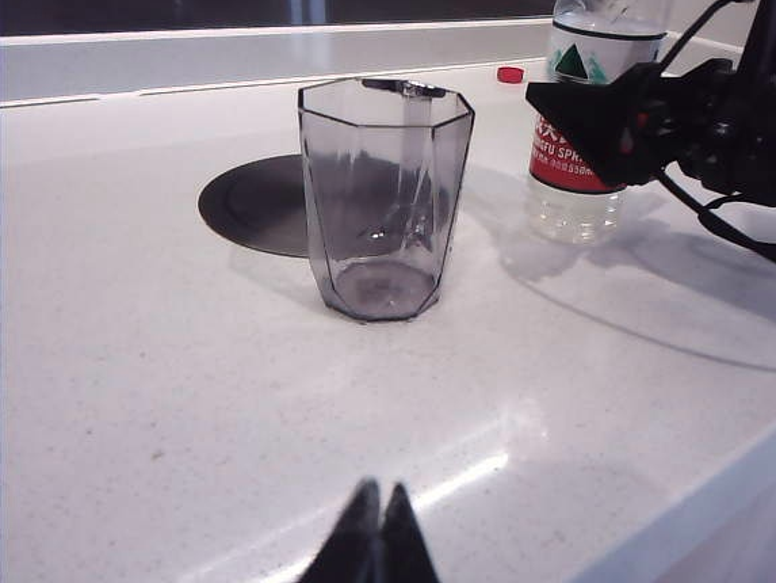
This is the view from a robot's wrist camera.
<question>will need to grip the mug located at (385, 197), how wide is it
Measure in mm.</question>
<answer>The mug located at (385, 197): about 70 mm.</answer>
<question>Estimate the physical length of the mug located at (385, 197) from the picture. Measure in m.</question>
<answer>0.124 m, roughly.</answer>
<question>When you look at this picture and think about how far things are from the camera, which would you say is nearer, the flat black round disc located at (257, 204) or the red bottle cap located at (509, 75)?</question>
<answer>Pretty sure it's the flat black round disc.</answer>
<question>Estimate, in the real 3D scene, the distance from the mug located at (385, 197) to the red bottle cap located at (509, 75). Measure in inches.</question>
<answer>Looks like 21.1 in.</answer>
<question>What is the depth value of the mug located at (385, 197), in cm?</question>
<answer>That's 27.0 cm.</answer>
